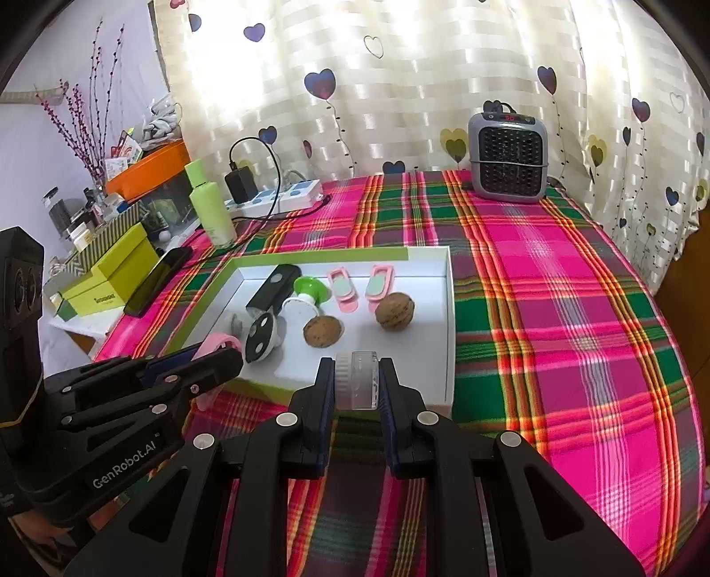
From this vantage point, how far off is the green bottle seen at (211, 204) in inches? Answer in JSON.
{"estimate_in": 14.2}
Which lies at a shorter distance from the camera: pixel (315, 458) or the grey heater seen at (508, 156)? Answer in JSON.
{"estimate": "pixel (315, 458)"}
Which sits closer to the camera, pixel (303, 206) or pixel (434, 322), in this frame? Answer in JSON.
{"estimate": "pixel (434, 322)"}
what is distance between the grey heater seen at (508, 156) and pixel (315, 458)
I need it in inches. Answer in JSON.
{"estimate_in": 15.4}
